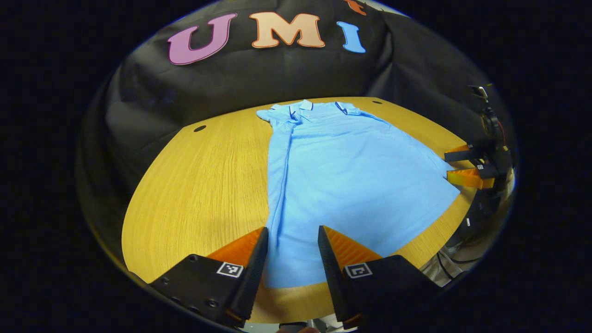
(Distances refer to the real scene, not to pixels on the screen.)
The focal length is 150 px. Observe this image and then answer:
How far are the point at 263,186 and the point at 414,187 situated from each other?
0.232m

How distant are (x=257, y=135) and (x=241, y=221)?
25.5 cm

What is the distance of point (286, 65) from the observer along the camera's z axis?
0.484 metres

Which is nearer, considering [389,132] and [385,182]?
[385,182]

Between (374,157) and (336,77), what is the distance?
2.005 feet

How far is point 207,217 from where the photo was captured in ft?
0.551

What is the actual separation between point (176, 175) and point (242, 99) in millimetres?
477

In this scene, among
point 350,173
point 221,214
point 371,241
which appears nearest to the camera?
point 371,241

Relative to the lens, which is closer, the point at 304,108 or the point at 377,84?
the point at 304,108

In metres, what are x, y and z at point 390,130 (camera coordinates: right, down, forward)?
(0.242, -0.118, 0.313)

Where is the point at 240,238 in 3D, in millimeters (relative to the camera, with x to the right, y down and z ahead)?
(-52, 72, 117)

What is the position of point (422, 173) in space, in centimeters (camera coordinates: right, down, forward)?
(22.5, 0.6, 19.1)

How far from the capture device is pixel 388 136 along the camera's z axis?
29.1 centimetres

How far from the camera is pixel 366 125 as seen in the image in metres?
0.338

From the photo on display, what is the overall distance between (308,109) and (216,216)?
43.4cm

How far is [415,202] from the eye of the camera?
0.506 ft

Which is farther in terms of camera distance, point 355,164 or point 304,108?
point 304,108

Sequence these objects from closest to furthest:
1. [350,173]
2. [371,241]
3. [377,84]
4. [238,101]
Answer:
1. [371,241]
2. [350,173]
3. [238,101]
4. [377,84]

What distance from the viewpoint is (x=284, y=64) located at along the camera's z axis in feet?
1.570

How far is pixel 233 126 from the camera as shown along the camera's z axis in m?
0.428

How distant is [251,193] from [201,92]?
0.595 m

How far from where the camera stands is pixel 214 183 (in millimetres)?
221

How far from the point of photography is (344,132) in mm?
305
